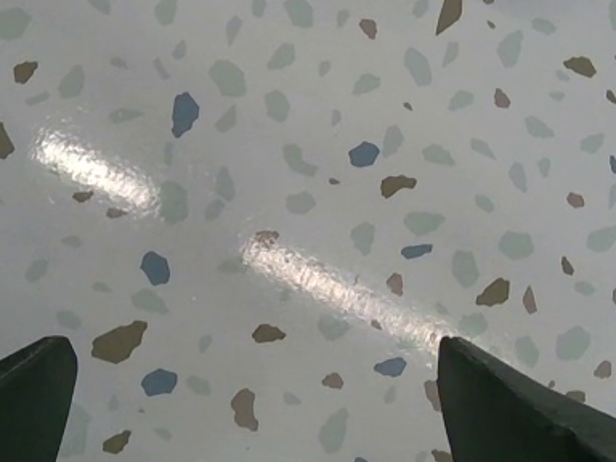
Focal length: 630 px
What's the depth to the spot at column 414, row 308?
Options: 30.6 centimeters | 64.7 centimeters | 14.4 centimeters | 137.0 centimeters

30.6 centimeters

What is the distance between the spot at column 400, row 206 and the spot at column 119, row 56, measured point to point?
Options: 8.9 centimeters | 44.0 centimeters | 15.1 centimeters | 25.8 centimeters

15.1 centimeters

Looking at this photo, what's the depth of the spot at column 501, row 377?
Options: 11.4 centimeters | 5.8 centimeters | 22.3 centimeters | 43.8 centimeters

11.4 centimeters

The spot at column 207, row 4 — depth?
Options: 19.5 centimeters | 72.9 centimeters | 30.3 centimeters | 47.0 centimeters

30.3 centimeters

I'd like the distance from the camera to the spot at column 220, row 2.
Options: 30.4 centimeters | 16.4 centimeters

30.4 centimeters

